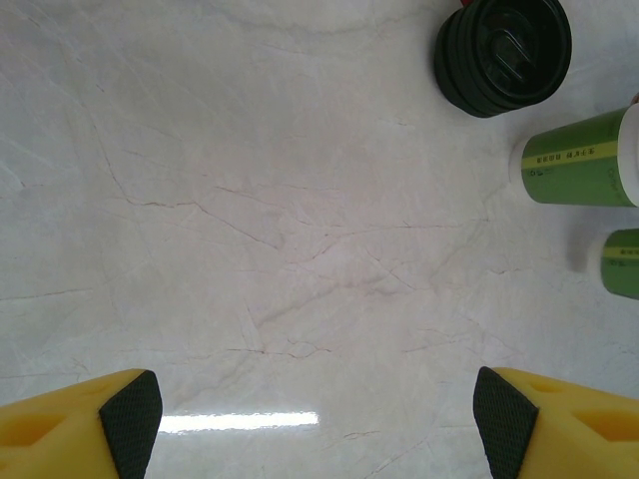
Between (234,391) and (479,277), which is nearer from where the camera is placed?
(234,391)

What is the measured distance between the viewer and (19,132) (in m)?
0.187

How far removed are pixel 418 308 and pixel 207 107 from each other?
0.217m

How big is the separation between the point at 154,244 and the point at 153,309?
1.43 inches

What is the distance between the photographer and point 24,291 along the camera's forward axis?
18.9cm

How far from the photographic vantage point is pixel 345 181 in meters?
0.281

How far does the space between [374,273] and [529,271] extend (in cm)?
19.6

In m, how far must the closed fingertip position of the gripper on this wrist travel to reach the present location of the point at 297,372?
0.179

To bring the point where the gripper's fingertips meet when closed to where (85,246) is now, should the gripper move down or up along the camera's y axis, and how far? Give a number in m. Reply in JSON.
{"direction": "up", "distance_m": 0.032}

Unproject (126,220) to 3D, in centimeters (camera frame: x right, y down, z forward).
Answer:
(-10.1, -1.1, 21.1)

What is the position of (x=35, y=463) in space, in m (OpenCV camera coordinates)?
(-0.039, 0.032, 0.055)

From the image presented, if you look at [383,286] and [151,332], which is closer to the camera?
[151,332]

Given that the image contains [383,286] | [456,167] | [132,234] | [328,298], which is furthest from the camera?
[456,167]

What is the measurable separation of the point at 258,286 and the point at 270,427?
0.305 ft

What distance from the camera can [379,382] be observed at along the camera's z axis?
298mm

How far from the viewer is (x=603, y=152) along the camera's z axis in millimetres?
293

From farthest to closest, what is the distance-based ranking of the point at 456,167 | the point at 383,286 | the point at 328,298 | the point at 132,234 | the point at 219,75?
the point at 456,167 → the point at 383,286 → the point at 328,298 → the point at 219,75 → the point at 132,234

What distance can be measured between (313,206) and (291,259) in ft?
0.131

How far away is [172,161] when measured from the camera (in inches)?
8.74

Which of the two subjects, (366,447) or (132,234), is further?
(366,447)

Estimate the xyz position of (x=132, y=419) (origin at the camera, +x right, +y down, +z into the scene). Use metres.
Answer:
(-0.037, 0.037, 0.080)

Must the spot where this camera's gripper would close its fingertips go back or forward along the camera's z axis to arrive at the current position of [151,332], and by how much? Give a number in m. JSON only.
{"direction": "forward", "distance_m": 0.125}

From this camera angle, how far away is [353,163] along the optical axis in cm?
28.4

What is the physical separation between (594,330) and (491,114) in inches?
12.29

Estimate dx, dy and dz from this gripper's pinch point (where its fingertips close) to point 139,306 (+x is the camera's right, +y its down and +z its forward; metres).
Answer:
(-0.097, 0.001, 0.122)

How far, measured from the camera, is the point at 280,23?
25.3 cm

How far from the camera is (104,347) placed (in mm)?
206
